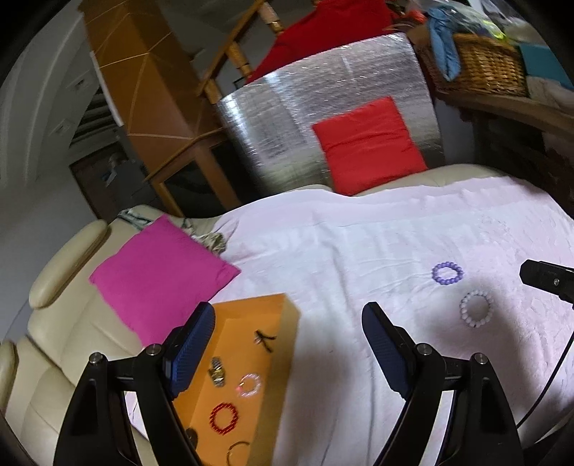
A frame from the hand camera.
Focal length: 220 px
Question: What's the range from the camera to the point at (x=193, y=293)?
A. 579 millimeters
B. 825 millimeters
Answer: A

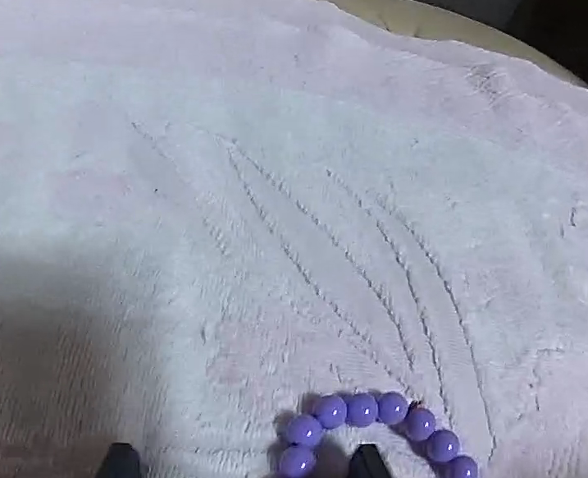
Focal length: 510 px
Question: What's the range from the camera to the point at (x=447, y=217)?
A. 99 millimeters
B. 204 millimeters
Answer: B

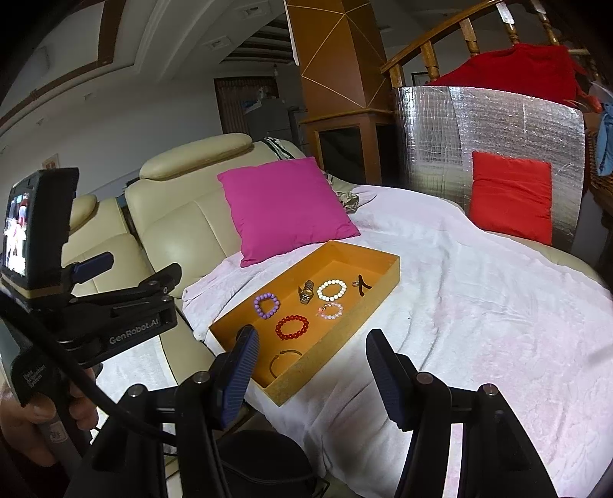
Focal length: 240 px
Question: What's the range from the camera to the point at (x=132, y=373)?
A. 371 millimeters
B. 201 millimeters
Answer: A

